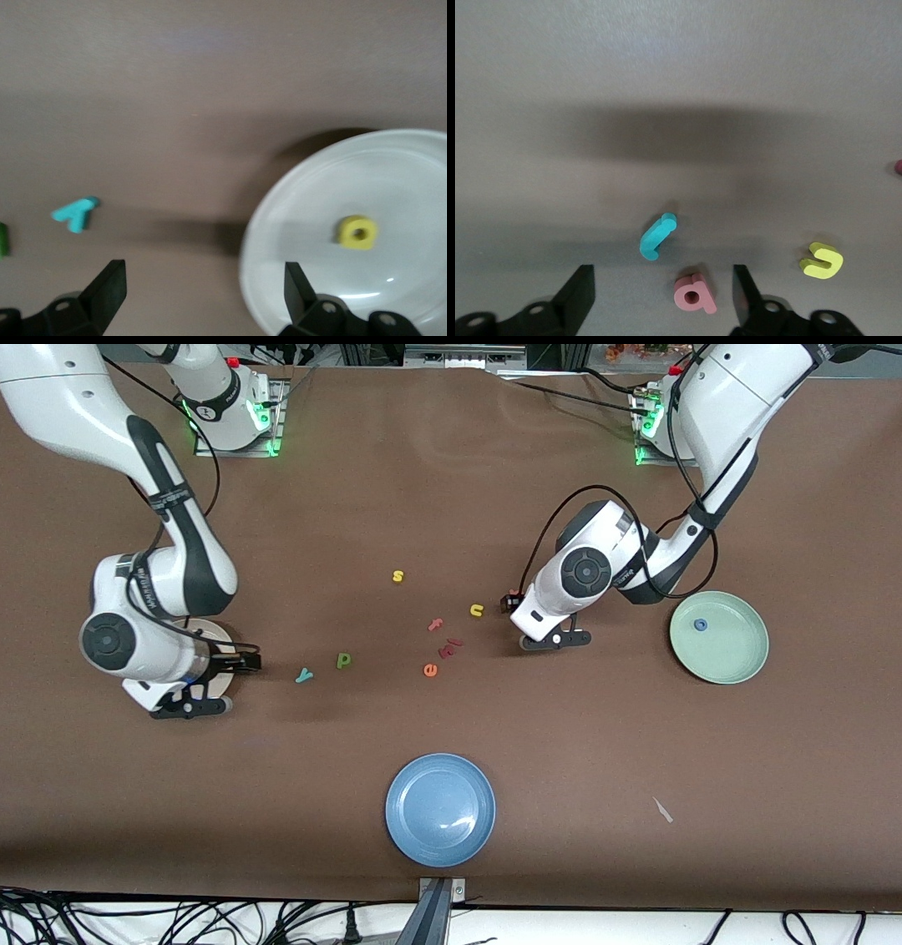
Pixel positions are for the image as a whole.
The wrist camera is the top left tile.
Q: Which direction along the image's vertical axis must the gripper shift to point at the beige plate at <279, 211>?
A: up
Q: The yellow rounded letter at <358, 233>: how do the jaws need to move on all three axes to get there? [millimetres] Roughly is fine.
A: 113 mm right / 5 mm up / 43 mm forward
Q: How far away does the beige plate at <279, 211> sit from the point where this was shot? [millimetres] Roughly is fine.
A: 198 mm
Q: So is the beige plate at <279, 211> left of the fingers, or right of them?
A: right
